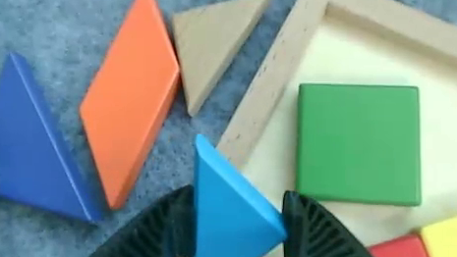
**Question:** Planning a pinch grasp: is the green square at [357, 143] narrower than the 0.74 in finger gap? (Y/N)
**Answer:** N

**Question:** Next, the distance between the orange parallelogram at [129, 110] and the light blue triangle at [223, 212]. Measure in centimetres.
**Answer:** 5.4 cm

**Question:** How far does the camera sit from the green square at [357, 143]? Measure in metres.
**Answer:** 0.131 m

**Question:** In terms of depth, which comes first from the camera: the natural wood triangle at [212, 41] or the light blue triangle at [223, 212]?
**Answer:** The light blue triangle

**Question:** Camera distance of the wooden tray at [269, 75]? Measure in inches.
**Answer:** 5.5 in

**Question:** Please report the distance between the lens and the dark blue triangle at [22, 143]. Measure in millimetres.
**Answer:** 142 mm

